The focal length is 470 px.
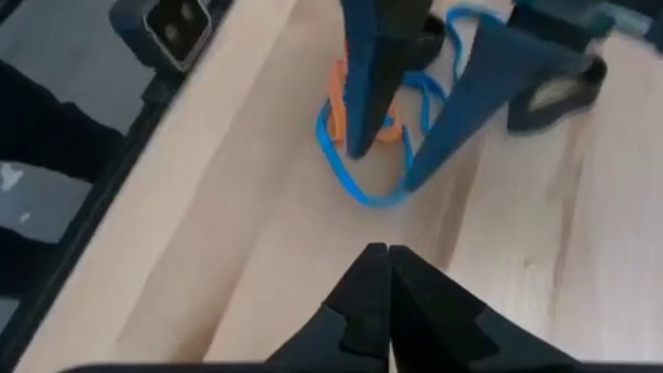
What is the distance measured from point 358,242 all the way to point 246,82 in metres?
0.126

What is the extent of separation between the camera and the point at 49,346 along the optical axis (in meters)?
0.231

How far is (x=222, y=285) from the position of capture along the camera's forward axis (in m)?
0.229

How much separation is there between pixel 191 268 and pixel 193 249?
0.033ft

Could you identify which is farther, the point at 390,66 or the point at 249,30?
the point at 249,30

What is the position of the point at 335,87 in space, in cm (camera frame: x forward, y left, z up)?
(24.9, -0.2, 5.3)

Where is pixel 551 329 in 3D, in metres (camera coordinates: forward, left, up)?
(0.192, -0.092, -0.060)

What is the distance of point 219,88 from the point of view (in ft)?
0.947

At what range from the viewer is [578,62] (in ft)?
0.421

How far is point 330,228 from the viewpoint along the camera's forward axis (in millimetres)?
232

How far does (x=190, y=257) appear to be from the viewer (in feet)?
0.785

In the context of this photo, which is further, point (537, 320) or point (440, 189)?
point (440, 189)

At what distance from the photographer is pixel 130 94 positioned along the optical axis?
1469 mm

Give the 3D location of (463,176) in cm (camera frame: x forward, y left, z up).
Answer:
(23.1, -6.6, 0.5)

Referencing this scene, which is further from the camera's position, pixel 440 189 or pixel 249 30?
pixel 249 30

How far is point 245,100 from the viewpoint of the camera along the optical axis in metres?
0.280

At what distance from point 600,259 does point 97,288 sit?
24.2cm

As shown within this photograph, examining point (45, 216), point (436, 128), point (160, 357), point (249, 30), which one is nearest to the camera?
point (436, 128)

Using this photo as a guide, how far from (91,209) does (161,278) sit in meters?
0.064

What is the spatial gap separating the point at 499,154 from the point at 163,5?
0.202m

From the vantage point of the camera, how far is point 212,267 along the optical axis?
0.234 m

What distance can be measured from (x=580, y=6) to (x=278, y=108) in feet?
0.573

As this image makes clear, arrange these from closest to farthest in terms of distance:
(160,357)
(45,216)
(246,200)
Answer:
1. (160,357)
2. (246,200)
3. (45,216)
